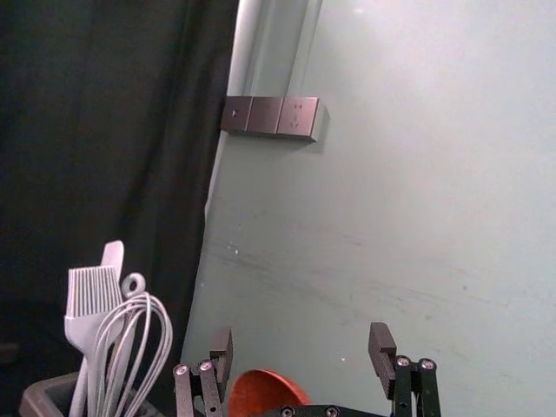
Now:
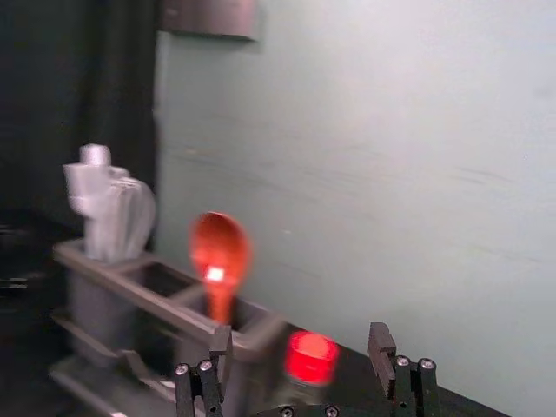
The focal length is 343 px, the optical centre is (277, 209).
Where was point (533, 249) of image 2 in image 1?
out of view
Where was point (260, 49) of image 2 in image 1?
[320, 148]
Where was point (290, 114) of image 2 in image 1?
[351, 217]
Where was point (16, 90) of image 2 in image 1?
[70, 179]
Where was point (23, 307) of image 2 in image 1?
out of view
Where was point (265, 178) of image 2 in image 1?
[318, 289]
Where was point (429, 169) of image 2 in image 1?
[537, 296]
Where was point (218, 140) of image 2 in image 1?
[267, 241]
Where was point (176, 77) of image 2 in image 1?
[230, 174]
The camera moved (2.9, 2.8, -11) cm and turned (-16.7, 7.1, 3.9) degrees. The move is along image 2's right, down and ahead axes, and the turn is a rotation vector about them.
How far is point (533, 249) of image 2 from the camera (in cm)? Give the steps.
Match in image 1: out of view, so can't triangulate
Depth by eye ≈ 64.9 cm
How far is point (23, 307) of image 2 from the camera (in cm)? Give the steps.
Match in image 1: out of view, so can't triangulate
Depth by eye ≈ 47.9 cm
